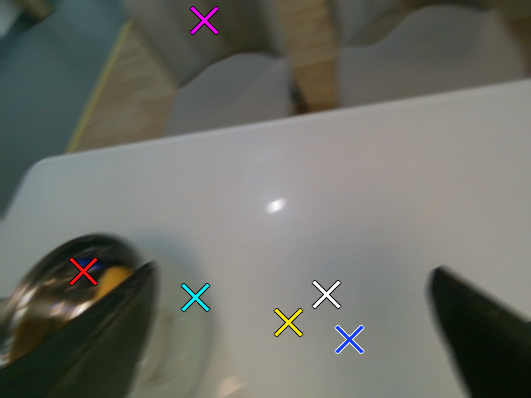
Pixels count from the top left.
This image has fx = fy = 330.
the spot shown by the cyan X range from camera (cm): 43.4
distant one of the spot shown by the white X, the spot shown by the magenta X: spot shown by the magenta X
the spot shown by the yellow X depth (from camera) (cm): 43.3
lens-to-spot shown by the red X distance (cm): 44.7
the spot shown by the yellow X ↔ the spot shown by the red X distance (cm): 28.5
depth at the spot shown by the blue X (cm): 39.8
